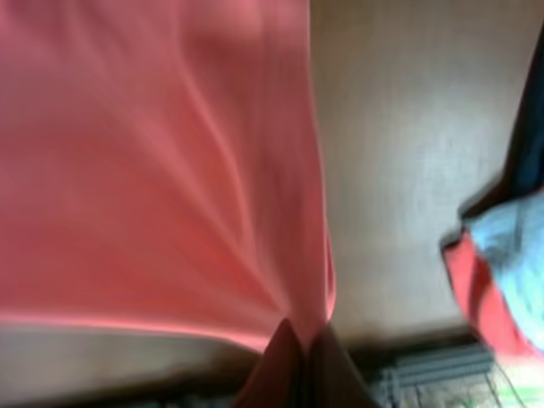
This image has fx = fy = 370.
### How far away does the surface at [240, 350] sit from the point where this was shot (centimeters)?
It's roughly 36.5 cm from the lens.

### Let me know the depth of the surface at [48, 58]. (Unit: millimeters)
209 mm from the camera.

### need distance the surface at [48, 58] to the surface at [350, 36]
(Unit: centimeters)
They're about 16.6 cm apart.

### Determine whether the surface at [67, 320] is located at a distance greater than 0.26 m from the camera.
Yes.

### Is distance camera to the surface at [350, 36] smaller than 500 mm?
Yes.

